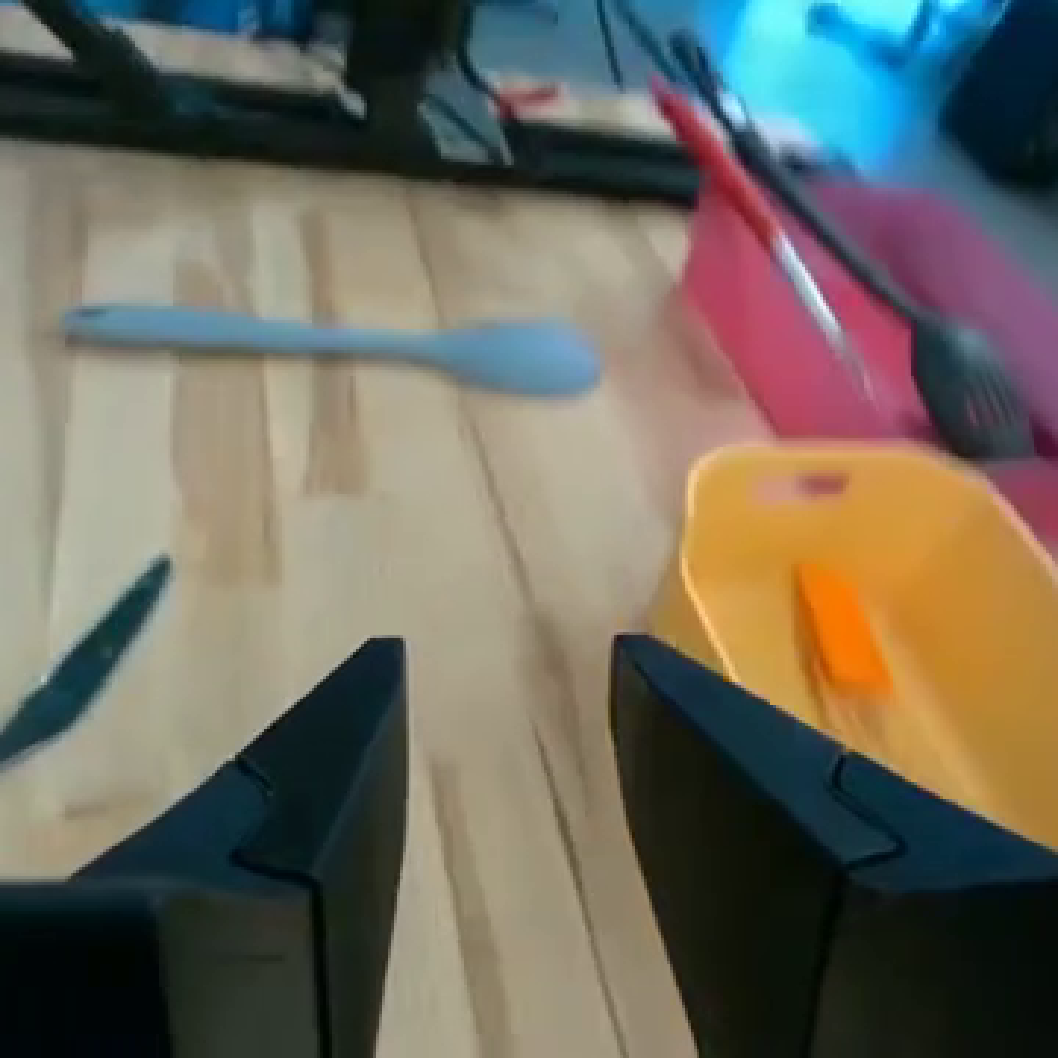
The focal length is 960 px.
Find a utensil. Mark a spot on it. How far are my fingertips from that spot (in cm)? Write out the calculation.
Where the fingertips would meet: pixel (526, 684), depth ≈ 10.9 cm
Utensil: pixel (530, 357), depth ≈ 50.8 cm
Forward = object depth − fingertip depth = 50.8 − 10.9 = 39.9 cm
Right of the fingertips ≈ 4.1 cm
Down from the fingertips ≈ -10.5 cm
Total distance = √(forward² + right² + down²) = √(39.9² + 4.1² + (-10.5)²) = 41.5 cm
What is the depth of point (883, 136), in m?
3.117
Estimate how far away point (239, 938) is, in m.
0.044
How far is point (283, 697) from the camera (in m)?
0.344
